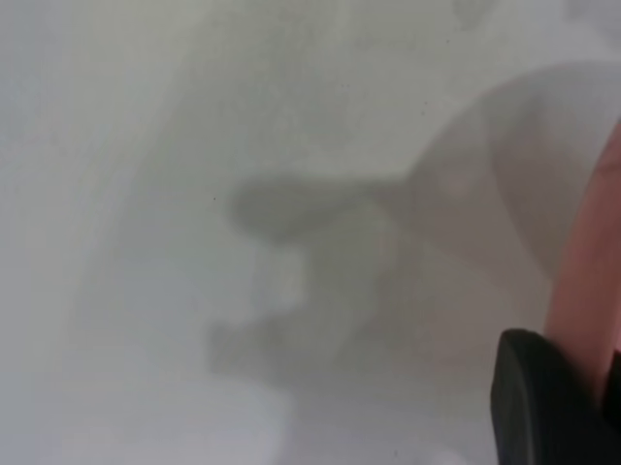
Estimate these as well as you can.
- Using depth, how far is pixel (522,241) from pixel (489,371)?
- 66 millimeters.
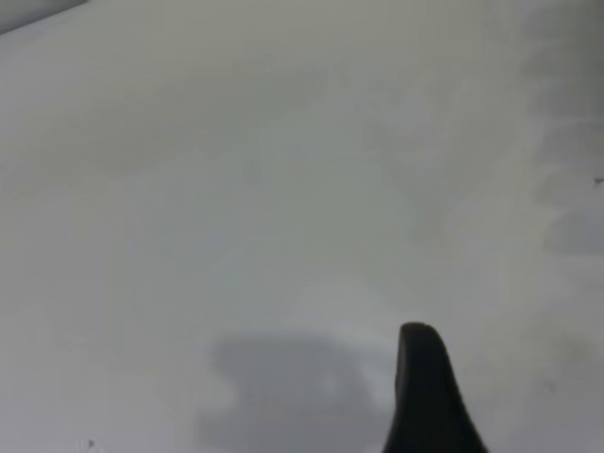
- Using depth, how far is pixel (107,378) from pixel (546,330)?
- 356 millimeters.
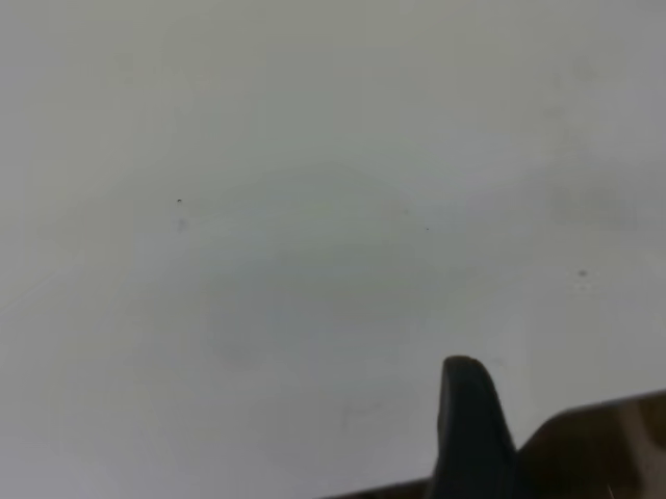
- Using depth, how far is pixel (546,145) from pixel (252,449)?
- 309 millimeters.
